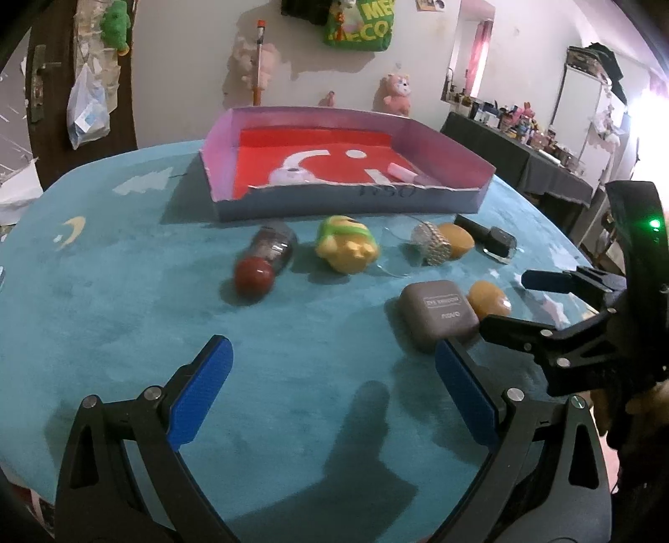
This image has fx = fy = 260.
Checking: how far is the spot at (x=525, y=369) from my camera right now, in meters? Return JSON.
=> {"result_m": 0.138}
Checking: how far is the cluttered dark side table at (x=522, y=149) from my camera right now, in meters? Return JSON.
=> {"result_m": 0.895}
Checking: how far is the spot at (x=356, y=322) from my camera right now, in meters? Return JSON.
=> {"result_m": 0.160}
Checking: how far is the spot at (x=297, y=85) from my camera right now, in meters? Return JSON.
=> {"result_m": 1.052}
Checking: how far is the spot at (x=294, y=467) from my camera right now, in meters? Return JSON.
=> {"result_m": 0.093}
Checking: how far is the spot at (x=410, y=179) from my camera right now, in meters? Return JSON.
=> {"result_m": 0.307}
